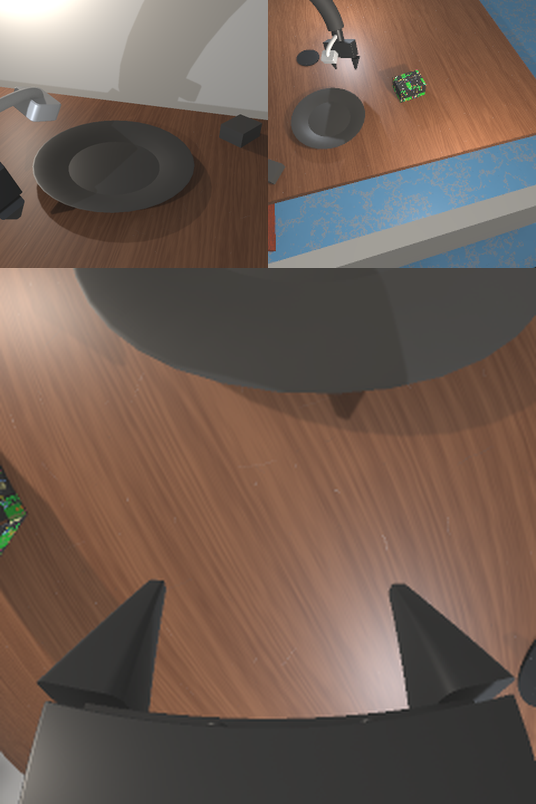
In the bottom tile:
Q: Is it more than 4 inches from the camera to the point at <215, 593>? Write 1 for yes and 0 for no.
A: 1
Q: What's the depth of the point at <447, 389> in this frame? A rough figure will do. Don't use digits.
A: Five inches.
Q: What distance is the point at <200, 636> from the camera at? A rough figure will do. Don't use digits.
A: Eight inches.
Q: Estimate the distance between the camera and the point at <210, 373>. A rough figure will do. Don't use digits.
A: Five inches.
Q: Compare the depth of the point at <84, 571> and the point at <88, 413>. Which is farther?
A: The point at <84, 571>.
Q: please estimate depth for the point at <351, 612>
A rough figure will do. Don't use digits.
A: Seven inches.
